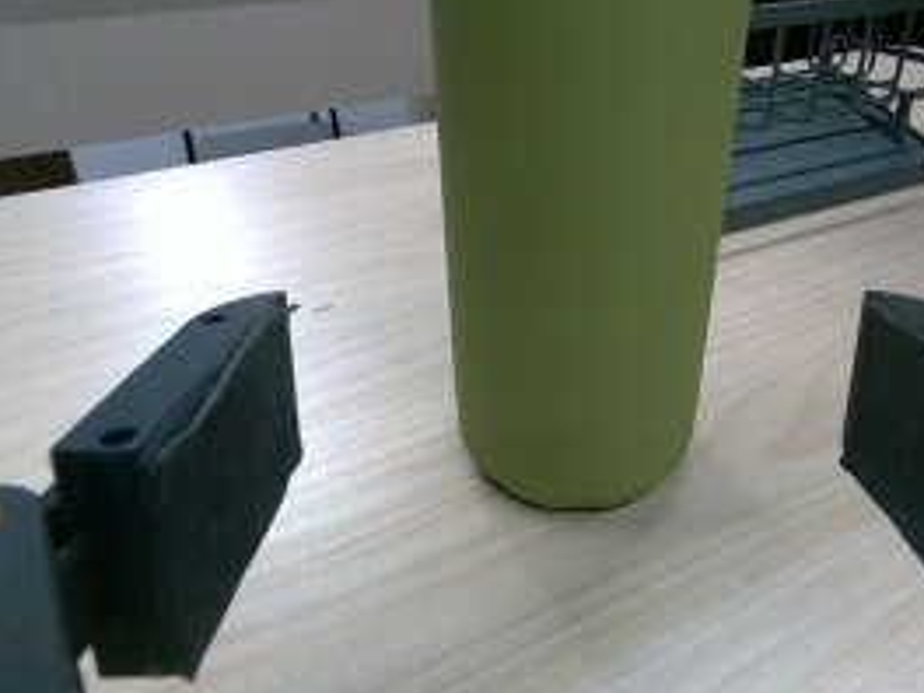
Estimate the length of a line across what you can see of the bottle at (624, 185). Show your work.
Actual span ≈ 6.7 cm
Endpoints: (442, 185), (726, 185)
Span in the image = 726 - 442 = 284 px
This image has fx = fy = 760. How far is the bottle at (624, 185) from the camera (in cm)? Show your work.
Depth = focal length × actual span / span in the image = 760 × 6.7 / 284 = 17.9 cm
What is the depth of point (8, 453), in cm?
24.1
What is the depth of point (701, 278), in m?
0.190
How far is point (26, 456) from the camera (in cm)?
24.0
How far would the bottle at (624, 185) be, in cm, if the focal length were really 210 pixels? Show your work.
Depth = focal length × actual span / span in the image = 210 × 6.7 / 284 = 5.0 cm
